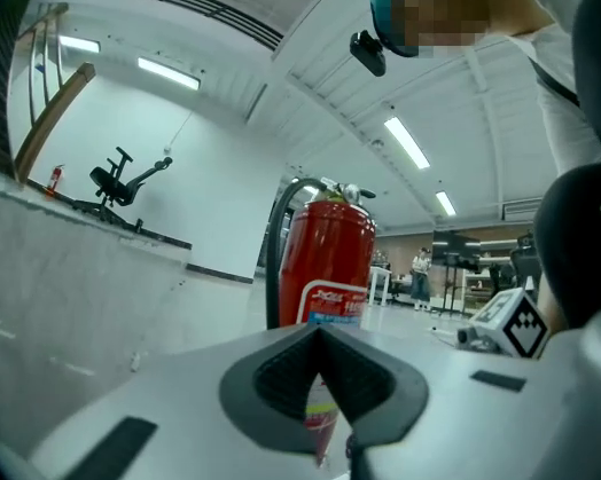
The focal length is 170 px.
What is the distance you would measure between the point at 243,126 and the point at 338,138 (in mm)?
1743

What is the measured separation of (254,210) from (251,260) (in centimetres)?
83.4

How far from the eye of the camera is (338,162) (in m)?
3.506

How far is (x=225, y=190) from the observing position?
2609 millimetres

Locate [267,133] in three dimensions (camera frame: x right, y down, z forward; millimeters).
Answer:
(-666, -2055, 3031)

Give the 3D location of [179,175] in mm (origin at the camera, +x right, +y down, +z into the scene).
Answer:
(-1805, -934, 2237)

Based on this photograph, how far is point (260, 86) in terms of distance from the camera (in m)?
2.158

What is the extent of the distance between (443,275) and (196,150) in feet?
19.177

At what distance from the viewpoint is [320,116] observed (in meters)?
2.486

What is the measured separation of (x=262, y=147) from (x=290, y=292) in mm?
3362

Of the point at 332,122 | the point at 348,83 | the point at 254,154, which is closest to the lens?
the point at 348,83

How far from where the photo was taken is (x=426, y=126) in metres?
1.993

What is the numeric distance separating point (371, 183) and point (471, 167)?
2.289 metres

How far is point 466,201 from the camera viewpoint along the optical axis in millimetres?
3201

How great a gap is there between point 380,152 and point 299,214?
11.311 feet

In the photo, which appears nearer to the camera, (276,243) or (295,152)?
(276,243)

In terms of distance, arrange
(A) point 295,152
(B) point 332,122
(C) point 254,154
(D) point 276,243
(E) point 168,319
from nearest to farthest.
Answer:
(D) point 276,243, (E) point 168,319, (B) point 332,122, (C) point 254,154, (A) point 295,152

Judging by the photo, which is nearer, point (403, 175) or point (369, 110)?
point (369, 110)

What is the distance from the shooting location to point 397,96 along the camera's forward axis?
1.749 meters

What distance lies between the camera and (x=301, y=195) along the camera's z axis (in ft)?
17.544

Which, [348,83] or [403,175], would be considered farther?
[403,175]

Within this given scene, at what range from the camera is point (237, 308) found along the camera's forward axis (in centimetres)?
112.4

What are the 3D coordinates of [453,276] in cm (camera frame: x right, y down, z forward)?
(363.8, 90.6, 318.2)
